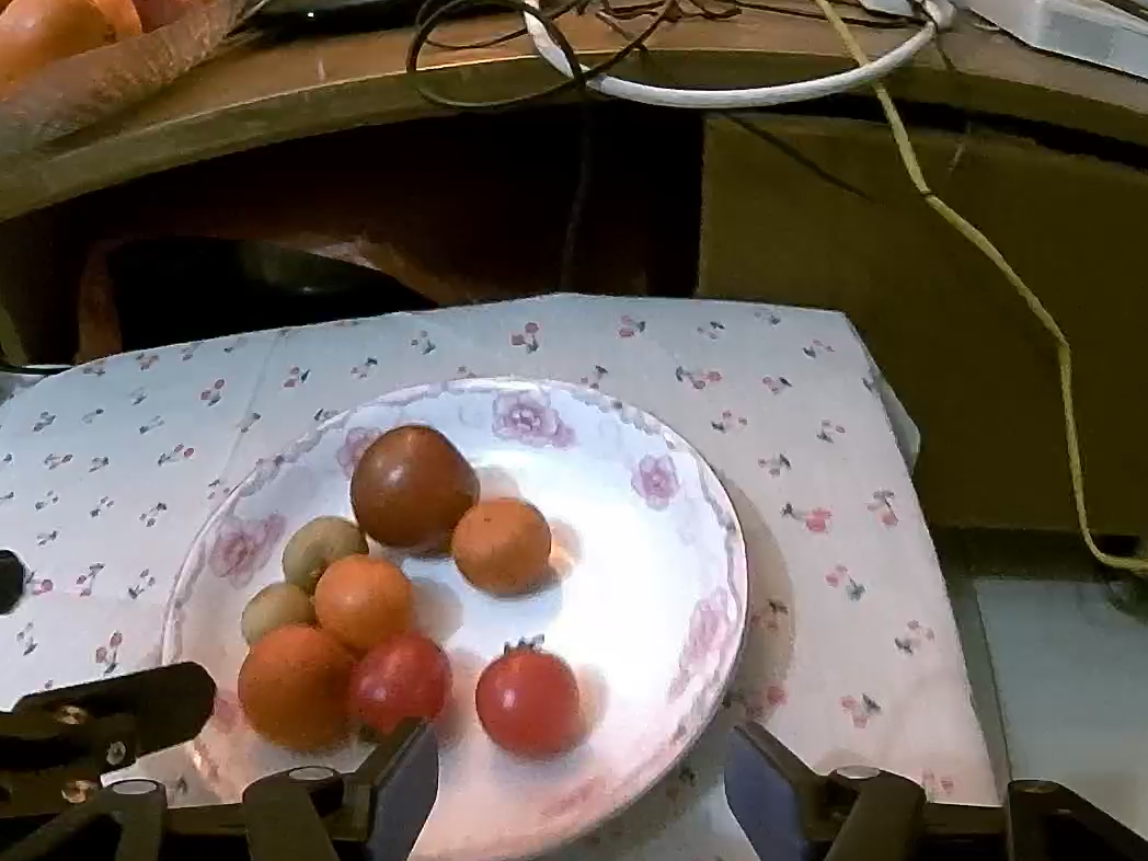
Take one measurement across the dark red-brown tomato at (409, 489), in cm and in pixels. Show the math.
True size ≈ 4.0 cm
Edge pixels: (359, 456), (459, 521)
Apparent size = √((459 − 359)² + (521 − 456)²) = 119 px
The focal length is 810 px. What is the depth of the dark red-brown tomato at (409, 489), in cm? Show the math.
Distance from the camera = focal length × true size ÷ apparent size = 810 × 4.0 ÷ 119 = 27.2 cm
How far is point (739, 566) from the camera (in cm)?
22.3
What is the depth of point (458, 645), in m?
0.25
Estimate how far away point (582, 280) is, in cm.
43.6
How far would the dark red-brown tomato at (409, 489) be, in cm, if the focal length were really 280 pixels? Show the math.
Distance from the camera = focal length × true size ÷ apparent size = 280 × 4.0 ÷ 119 = 9.4 cm
